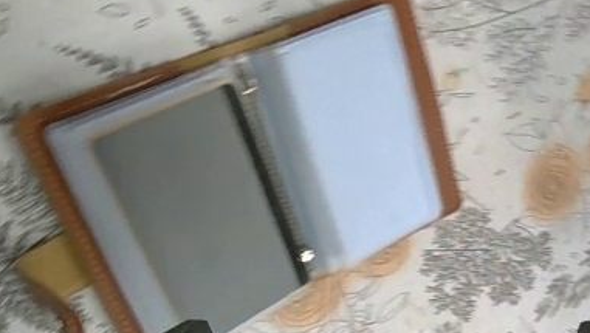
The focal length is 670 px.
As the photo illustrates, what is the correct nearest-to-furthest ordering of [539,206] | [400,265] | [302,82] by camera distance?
1. [302,82]
2. [400,265]
3. [539,206]

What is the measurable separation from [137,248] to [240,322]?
0.163 ft

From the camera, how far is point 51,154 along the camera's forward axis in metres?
0.232

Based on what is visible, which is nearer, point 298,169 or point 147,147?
point 147,147

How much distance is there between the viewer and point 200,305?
0.251m

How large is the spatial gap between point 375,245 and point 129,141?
4.30 inches

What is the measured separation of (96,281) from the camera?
246mm

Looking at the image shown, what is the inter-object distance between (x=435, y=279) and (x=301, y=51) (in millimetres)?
131

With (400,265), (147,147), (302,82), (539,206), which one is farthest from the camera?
(539,206)

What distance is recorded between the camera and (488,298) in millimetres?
332

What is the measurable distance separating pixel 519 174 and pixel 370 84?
0.106m

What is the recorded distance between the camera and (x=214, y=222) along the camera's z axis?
0.250 m

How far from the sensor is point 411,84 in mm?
279

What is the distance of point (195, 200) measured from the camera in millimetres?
246

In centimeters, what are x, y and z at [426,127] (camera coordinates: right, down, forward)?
(5.8, -1.7, 29.0)

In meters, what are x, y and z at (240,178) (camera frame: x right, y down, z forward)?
(-0.019, 0.005, 0.252)

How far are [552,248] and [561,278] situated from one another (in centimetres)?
2.1

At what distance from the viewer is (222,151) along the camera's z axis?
24.8cm

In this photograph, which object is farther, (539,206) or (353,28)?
(539,206)

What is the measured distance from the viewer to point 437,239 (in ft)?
1.024

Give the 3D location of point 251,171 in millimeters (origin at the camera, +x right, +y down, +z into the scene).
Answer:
(-15, 2, 253)

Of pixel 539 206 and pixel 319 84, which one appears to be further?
pixel 539 206

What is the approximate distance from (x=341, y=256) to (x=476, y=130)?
91mm
